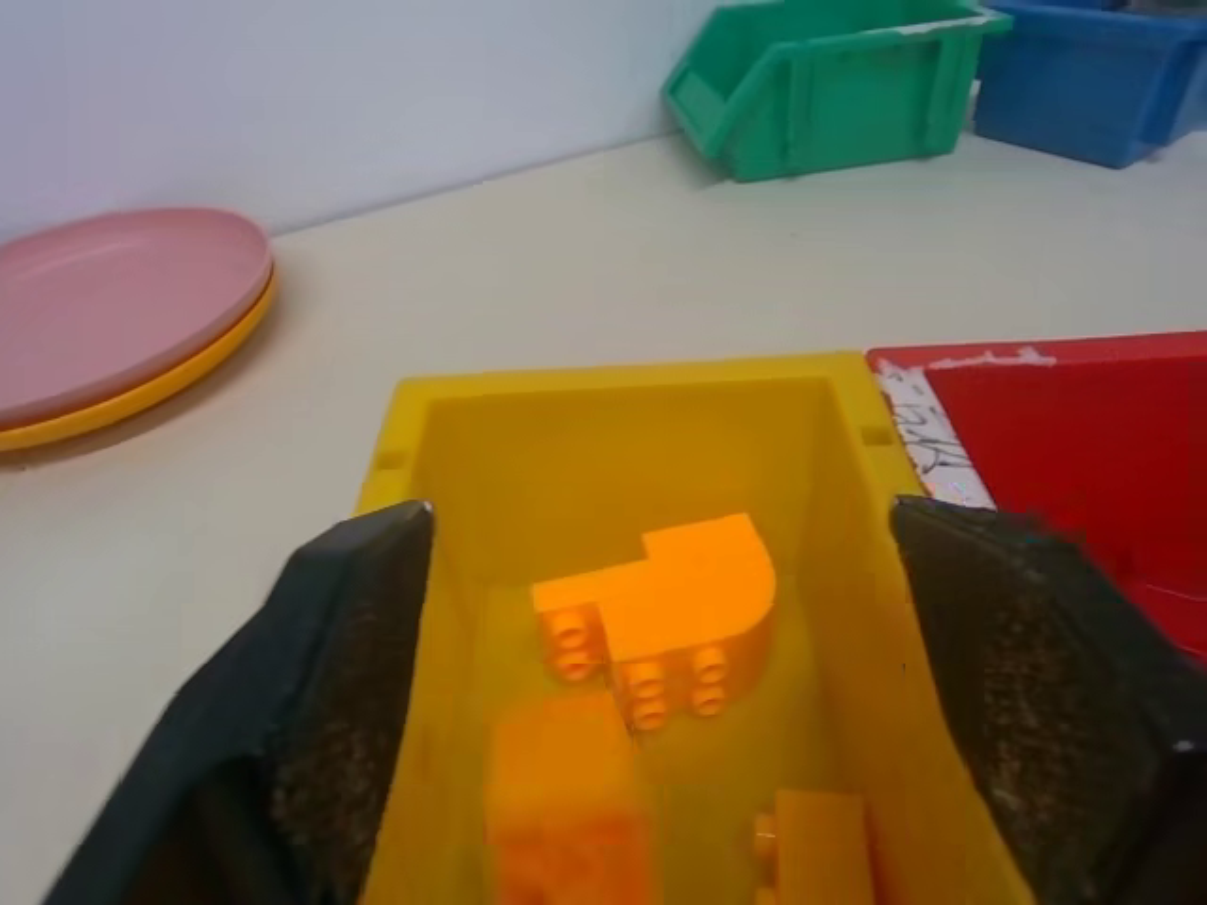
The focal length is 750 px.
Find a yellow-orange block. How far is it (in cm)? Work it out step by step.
Pixel: (815, 834)
Endpoints: (757, 847), (866, 847)
Apparent size = 866 - 757 = 109 px
Physical size: about 2.4 cm
Distance from the camera = focal length * physical size / apparent size = 750 * 2.4 / 109 = 16.5 cm
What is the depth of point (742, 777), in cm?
18.6
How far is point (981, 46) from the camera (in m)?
0.51
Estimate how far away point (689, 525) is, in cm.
21.0
